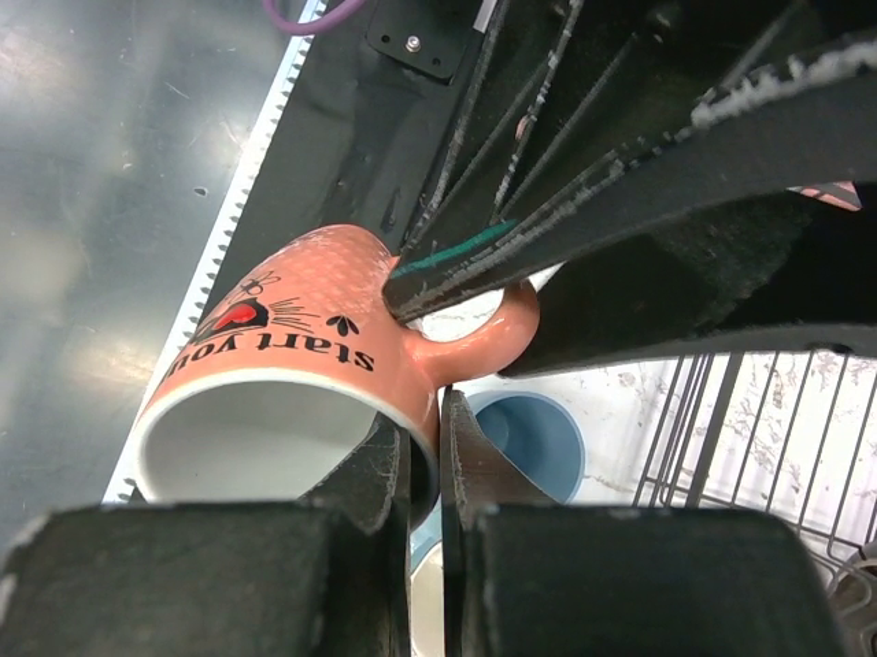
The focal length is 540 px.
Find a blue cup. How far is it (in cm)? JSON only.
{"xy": [537, 434], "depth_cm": 35.8}
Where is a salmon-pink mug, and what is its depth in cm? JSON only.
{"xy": [284, 375], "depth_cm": 10.0}
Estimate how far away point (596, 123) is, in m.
0.096
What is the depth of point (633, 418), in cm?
42.1
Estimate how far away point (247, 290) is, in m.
0.126
